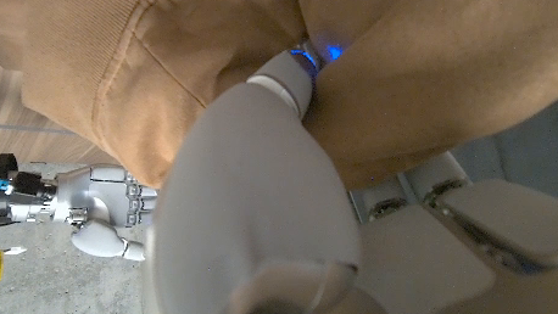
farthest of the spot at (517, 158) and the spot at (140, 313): the spot at (140, 313)
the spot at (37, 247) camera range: 67 centimeters
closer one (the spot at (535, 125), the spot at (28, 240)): the spot at (535, 125)
